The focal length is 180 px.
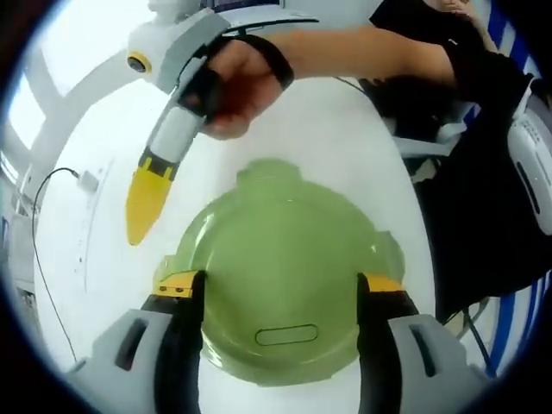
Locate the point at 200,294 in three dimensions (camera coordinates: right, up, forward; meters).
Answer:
(-0.050, -0.058, 0.092)

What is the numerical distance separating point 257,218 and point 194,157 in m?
0.190

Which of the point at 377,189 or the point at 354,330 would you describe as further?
the point at 377,189

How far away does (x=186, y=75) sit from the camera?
0.266ft

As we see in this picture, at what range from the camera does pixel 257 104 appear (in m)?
0.144

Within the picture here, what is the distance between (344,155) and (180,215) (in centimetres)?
24.5

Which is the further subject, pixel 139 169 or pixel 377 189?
pixel 377 189

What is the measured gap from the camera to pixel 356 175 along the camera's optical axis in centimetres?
24.2

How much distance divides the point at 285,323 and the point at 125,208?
0.428 feet

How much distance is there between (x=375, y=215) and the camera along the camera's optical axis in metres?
0.217

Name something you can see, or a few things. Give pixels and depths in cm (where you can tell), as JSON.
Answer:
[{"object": "glossy white tabletop", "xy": [345, 147], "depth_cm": 26.4}, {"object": "thin black cable", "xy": [39, 259]}, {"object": "plastic lid", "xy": [288, 266], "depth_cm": 11.7}]

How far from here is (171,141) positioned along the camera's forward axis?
0.086 metres

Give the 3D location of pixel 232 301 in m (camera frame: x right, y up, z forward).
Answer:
(-0.035, -0.071, 0.110)

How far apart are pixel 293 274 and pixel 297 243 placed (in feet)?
0.071

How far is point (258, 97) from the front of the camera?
140 millimetres

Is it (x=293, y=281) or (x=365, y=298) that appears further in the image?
(x=293, y=281)

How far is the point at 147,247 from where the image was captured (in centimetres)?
19.0

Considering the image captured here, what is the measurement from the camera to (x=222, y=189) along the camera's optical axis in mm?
229
